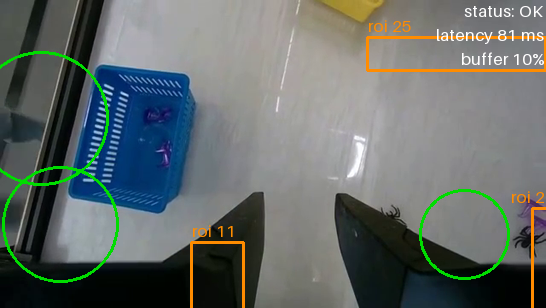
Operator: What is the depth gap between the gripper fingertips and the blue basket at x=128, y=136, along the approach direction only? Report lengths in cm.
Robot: 24.6 centimetres
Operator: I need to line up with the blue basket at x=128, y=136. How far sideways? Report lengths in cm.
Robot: Left 20.1 centimetres
